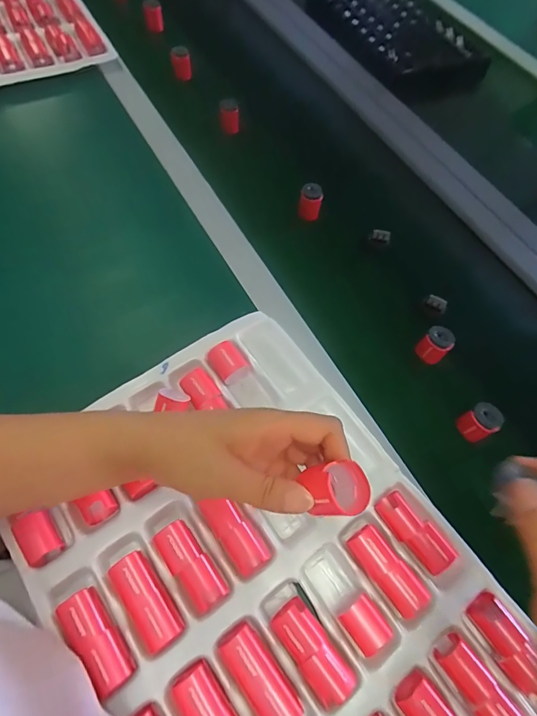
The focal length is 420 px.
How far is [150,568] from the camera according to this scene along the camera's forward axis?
356mm

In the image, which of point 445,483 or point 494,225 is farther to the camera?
point 445,483

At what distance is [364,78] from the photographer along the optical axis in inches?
29.23

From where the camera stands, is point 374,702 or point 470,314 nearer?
point 374,702

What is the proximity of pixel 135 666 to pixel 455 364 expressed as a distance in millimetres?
822

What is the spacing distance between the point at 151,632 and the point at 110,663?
0.034m

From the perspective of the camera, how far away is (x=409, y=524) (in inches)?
14.55

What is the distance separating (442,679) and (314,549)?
137 mm

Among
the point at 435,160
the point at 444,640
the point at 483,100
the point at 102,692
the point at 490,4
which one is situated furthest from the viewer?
the point at 490,4

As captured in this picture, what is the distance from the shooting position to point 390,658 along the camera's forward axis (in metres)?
0.336

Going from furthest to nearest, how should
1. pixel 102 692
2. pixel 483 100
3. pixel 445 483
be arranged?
pixel 445 483, pixel 483 100, pixel 102 692

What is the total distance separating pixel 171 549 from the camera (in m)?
0.351

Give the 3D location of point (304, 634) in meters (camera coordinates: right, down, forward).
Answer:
(0.028, 0.216, 0.329)

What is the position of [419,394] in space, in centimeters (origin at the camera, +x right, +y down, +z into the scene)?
(34.8, 8.4, 95.5)

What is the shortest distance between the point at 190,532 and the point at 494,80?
93.6 centimetres

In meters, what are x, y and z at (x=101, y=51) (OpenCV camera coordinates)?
(-0.278, -0.509, 0.685)

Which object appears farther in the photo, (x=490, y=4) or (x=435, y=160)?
(x=490, y=4)

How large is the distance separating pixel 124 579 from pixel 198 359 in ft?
0.685

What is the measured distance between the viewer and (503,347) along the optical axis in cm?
85.8

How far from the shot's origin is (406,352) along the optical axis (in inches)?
37.54

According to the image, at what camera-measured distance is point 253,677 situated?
1.028 feet

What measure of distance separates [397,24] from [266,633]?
3.350ft

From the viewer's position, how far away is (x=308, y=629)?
0.330 meters
